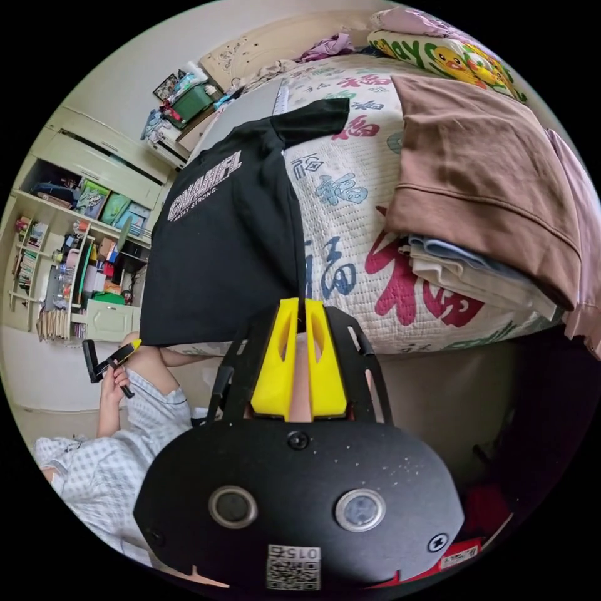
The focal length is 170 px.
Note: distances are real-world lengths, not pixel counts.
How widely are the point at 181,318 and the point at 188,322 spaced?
0.028 metres

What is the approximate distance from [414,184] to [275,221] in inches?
8.64

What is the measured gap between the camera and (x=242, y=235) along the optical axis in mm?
305

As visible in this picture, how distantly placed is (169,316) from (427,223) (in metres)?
0.522

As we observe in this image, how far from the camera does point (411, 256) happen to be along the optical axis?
0.186m

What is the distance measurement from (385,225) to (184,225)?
19.46 inches

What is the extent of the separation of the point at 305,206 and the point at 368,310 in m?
0.201

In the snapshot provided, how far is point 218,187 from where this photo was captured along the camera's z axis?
0.375m

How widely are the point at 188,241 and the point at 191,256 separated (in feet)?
0.181

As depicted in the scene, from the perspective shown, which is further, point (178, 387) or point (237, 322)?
point (178, 387)

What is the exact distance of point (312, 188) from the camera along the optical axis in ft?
0.889

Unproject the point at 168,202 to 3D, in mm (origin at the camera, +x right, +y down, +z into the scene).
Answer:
(-527, -404, 513)

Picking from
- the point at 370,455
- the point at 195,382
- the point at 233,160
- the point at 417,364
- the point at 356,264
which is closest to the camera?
the point at 370,455

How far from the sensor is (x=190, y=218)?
401mm

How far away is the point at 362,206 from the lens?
23.2cm

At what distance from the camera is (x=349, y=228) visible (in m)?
0.239

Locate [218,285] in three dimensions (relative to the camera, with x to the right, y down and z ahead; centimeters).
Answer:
(-15.5, -3.4, 31.0)

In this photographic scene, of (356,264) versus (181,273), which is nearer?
(356,264)

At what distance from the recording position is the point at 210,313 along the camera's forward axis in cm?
31.7

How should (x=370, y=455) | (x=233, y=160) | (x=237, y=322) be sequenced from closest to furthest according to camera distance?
(x=370, y=455), (x=237, y=322), (x=233, y=160)

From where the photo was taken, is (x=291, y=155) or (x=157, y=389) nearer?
(x=291, y=155)

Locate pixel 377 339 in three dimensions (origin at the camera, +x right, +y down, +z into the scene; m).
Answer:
(0.115, 0.052, 0.245)

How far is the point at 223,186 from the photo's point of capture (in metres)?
0.367
